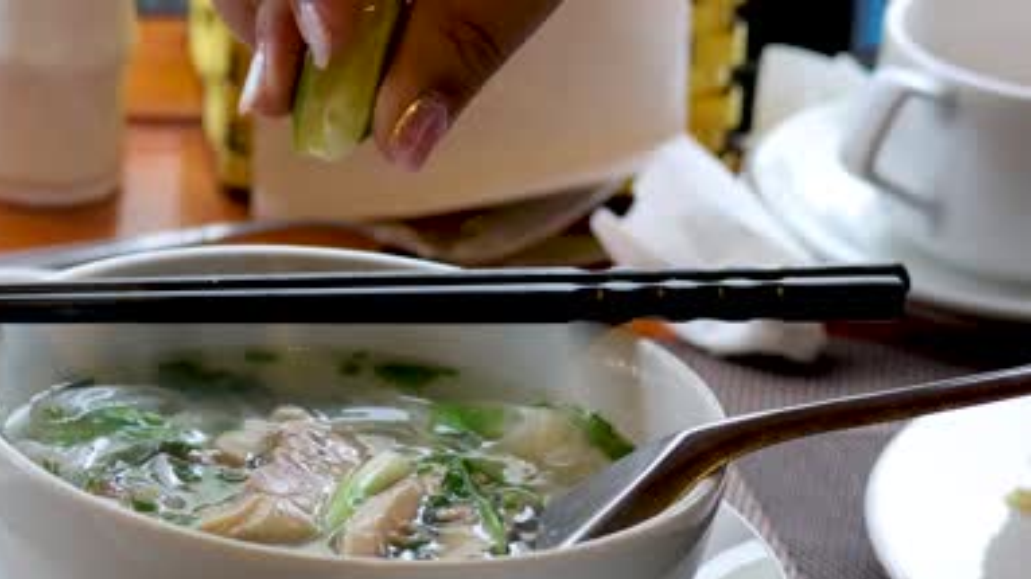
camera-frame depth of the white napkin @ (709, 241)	96cm
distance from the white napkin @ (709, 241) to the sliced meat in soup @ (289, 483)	30cm
